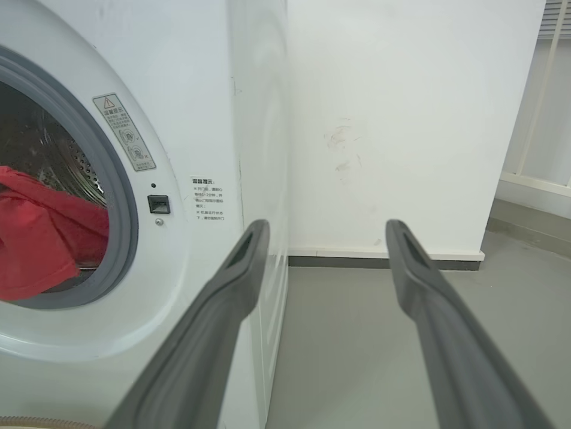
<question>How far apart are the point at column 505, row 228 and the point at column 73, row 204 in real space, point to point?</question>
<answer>59.1 inches</answer>
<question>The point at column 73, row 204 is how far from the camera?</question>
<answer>16.4 inches</answer>
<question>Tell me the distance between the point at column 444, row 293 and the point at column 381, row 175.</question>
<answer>35.1 inches</answer>
